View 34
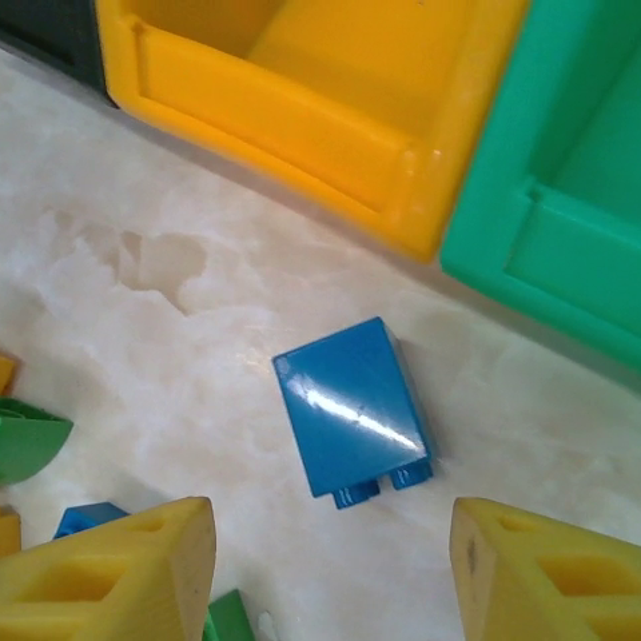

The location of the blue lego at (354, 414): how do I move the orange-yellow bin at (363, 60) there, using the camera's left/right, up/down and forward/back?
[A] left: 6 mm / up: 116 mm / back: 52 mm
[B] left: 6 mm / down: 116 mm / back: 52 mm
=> [B]
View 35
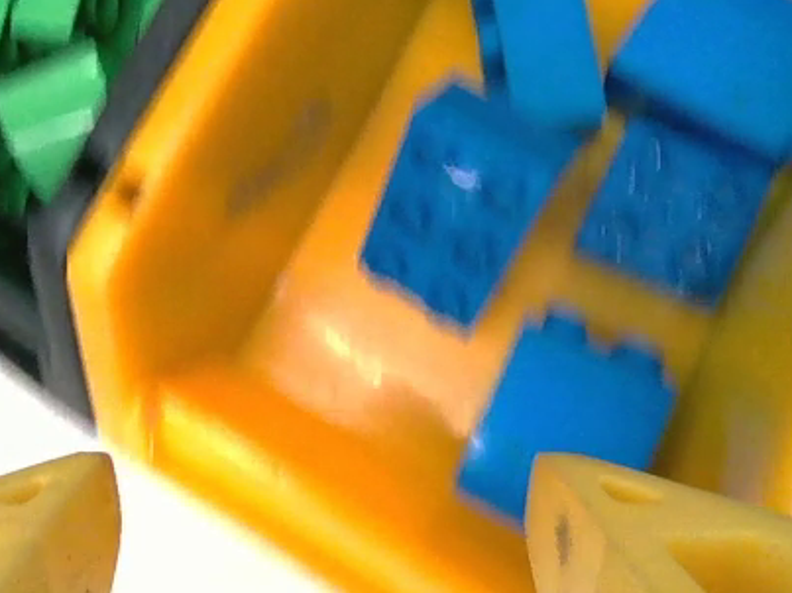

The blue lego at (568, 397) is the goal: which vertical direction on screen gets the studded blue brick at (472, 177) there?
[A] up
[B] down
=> [B]
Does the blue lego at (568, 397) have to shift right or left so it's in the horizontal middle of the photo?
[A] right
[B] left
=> [B]
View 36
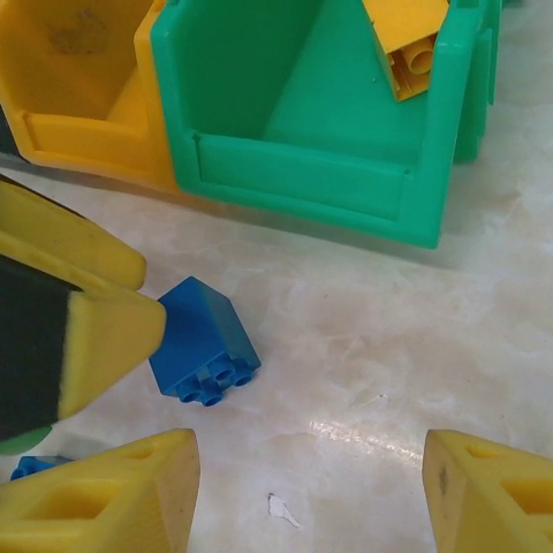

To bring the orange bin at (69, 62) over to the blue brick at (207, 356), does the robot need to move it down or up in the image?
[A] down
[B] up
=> [A]
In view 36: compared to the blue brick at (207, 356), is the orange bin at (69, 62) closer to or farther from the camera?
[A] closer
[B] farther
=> [B]
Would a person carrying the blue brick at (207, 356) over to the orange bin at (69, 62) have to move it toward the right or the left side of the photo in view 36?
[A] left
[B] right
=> [A]
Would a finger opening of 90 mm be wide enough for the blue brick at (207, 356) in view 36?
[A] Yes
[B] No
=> [A]
